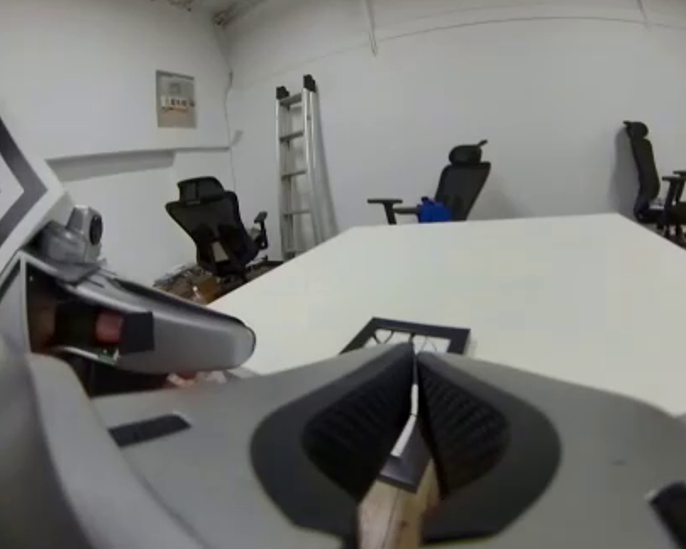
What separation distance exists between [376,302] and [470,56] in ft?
7.40

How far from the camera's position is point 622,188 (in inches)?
49.19

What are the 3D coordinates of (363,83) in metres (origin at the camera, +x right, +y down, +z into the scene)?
(0.098, -1.667, 1.875)

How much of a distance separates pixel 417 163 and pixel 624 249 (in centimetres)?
194.9

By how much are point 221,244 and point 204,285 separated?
54.7 cm

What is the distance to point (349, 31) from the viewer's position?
170.8 cm

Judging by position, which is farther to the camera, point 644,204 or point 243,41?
point 243,41

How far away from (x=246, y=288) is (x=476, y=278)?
16.40 inches

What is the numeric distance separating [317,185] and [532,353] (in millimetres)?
2323

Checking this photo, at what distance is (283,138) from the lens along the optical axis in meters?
2.23

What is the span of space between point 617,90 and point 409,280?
256.3cm

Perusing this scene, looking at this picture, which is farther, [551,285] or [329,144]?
[329,144]

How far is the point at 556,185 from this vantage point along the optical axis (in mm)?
1531

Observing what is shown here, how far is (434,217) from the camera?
110.0cm

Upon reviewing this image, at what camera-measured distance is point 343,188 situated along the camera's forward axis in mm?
2370

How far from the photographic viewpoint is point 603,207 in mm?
1398

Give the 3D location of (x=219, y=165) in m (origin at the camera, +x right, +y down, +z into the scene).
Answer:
(-1.394, -1.109, 2.606)

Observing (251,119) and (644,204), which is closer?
(644,204)

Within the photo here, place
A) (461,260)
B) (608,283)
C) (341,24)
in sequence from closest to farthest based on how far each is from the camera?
(608,283)
(461,260)
(341,24)

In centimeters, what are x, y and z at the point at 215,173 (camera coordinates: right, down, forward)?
(-140.8, -100.7, 259.4)

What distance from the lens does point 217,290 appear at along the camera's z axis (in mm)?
2320

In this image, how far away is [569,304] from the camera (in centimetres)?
22.9

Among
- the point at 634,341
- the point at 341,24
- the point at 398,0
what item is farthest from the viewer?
the point at 341,24
